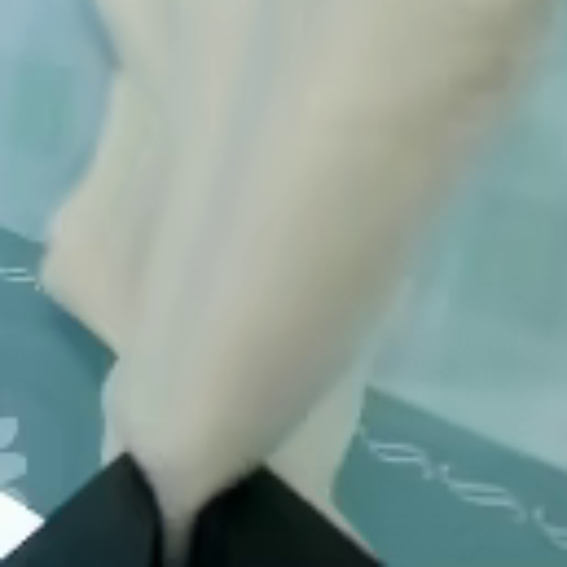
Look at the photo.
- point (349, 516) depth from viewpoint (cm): 37.2
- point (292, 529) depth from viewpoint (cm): 14.7
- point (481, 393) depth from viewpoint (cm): 35.1
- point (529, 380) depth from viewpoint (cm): 34.3
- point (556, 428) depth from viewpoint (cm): 34.0
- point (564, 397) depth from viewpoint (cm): 33.8
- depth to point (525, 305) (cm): 34.1
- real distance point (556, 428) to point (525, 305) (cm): 4.1
